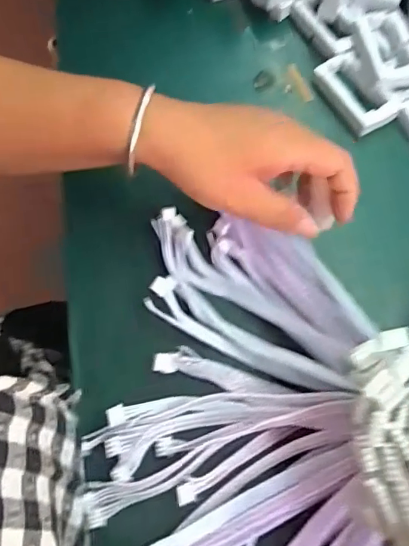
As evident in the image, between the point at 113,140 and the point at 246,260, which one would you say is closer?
the point at 113,140

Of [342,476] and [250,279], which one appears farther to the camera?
[250,279]

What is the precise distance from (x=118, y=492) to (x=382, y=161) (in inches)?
11.71

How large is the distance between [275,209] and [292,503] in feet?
0.513

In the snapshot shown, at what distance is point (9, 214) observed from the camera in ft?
1.419

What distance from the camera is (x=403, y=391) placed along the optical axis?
22.9 cm

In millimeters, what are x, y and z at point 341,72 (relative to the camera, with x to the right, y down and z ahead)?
(117, -170, 370)

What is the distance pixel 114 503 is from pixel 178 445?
0.140 ft

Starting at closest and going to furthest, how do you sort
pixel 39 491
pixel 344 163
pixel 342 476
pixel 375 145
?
pixel 39 491
pixel 344 163
pixel 342 476
pixel 375 145

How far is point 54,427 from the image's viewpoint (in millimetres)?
232

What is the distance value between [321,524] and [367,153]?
25.8cm

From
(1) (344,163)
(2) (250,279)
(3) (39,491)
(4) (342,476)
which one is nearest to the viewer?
(3) (39,491)

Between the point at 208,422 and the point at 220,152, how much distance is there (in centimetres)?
15.8

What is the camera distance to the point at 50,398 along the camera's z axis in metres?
0.235

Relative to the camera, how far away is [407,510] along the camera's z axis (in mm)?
228

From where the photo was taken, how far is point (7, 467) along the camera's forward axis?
201 mm

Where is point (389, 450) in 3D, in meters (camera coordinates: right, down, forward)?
(0.080, 0.070, 0.230)

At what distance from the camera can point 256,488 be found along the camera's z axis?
300mm

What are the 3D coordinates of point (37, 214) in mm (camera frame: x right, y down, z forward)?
(-153, -60, 440)

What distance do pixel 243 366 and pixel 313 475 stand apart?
2.61 inches

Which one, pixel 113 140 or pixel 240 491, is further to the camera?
pixel 240 491

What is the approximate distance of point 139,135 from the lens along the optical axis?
26.6 centimetres

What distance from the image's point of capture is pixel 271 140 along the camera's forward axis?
253mm
